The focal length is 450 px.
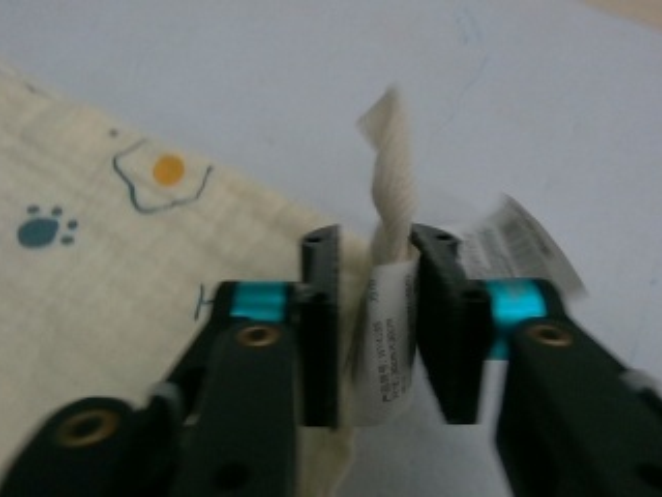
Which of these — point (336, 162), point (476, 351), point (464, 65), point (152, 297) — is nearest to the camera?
point (476, 351)

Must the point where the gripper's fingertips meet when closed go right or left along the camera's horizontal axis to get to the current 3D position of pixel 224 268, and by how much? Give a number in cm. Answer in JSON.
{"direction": "left", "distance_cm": 3.7}

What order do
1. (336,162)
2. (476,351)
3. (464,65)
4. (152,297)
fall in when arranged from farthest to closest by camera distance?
(464,65), (336,162), (152,297), (476,351)

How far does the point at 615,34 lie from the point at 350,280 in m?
0.150

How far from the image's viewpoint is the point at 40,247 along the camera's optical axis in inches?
4.91

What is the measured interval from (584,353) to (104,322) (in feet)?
0.353

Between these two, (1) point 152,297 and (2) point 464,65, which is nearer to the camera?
(1) point 152,297

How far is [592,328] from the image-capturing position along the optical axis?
11.6 centimetres

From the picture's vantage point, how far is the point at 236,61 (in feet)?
0.520

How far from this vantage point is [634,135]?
0.475ft

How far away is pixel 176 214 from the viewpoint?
5.12 inches

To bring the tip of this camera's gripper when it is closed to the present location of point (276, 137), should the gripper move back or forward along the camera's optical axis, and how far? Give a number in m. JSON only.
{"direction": "forward", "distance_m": 0.030}

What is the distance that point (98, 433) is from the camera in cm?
5.2

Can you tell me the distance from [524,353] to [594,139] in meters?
0.110

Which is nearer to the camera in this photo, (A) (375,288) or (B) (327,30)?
(A) (375,288)

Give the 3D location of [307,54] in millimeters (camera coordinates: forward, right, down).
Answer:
(160, -8, -69)

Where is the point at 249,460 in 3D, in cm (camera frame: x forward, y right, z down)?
(4.6, -0.8, 2.2)

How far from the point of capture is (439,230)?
96 millimetres

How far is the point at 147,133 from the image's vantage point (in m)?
0.143

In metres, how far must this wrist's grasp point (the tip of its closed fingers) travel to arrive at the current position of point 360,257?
0.010

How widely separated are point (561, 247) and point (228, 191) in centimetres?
9.7

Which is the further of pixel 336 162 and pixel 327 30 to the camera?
pixel 327 30

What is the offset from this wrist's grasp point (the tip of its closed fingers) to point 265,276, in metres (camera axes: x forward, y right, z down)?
(0.009, -0.026, 0.001)

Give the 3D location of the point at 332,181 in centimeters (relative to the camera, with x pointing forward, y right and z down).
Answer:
(13.6, 0.0, -2.0)

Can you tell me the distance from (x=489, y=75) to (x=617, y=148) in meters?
0.048

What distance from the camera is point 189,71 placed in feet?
0.513

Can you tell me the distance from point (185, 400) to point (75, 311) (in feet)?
0.235
